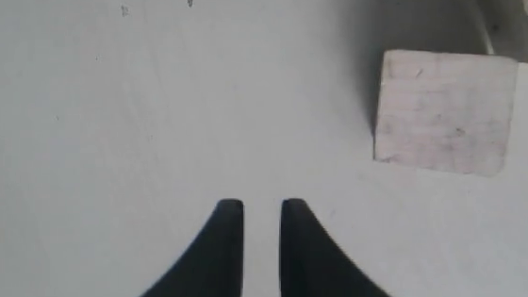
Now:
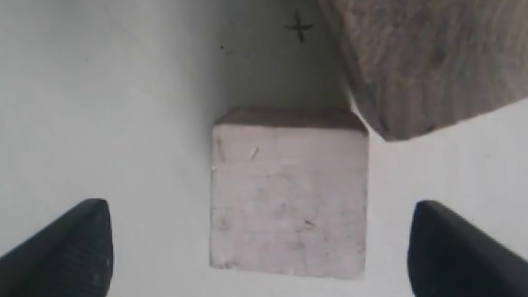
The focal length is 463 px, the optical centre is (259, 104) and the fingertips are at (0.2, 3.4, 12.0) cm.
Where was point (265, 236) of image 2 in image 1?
[421, 139]
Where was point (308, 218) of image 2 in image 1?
[459, 126]
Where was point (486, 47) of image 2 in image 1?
out of view
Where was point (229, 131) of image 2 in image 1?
[399, 54]
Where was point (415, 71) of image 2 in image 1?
out of view
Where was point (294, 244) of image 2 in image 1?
[446, 146]
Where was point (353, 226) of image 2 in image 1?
[497, 134]
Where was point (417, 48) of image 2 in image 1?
out of view
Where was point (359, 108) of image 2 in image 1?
[498, 49]
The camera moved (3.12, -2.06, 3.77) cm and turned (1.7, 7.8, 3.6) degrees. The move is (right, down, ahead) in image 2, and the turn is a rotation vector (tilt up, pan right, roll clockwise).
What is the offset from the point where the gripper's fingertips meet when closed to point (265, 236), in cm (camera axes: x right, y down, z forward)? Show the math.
Same point in image 1: (421, 139)
Lens distortion: small
Without the rotation = (421, 139) rotated by (-1.7, -7.8, -3.6) degrees = (356, 143)
Disparity in y = 143 − 236 = -93 px
Pixels from centre = 143 − 104 = 39 px
Depth = (focal length × move down − pixels from centre × move ahead) ÷ disparity = (463 × (-2.06) − 39 × 3.77) ÷ (-93) = (-953.78 − 147.03) ÷ (-93) = -1100.81 ÷ (-93) = 11.8 cm
Right of the camera = (x − centre x) × depth ÷ focal length = (265 − 259) × 11.8 ÷ 463 = 0.2 cm
Down from the camera = (y − centre y) × depth ÷ focal length = (236 − 104) × 11.8 ÷ 463 = 3.4 cm
From the fingertips = (right, down, depth) − fingertips = (0.2, 3.4, 11.8) − (0.2, 3.4, 12.0) = (0.0, 0.0, -0.2) cm
Between the fingers? yes
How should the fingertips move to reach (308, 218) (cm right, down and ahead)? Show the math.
Same point in image 1: (459, 126)
Lens distortion: small
Without the rotation = (459, 126) rotated by (-1.7, -7.8, -3.6) degrees = (390, 128)
Disparity in y = 128 − 218 = -90 px
Pixels from centre = 128 − 104 = 24 px
Depth = (focal length × move down − pixels from centre × move ahead) ÷ disparity = (463 × (-2.06) − 24 × 3.77) ÷ (-90) = (-953.78 − 90.48) ÷ (-90) = -1044.26 ÷ (-90) = 11.6 cm
Right of the camera = (x − centre x) × depth ÷ focal length = (308 − 259) × 11.6 ÷ 463 = 1.2 cm
Down from the camera = (y − centre y) × depth ÷ focal length = (218 − 104) × 11.6 ÷ 463 = 2.9 cm
From the fingertips = (right, down, depth) − fingertips = (1.2, 2.9, 11.6) − (0.2, 3.4, 12.0) = (1.0, -0.5, -0.4) cm
Between the fingers? yes
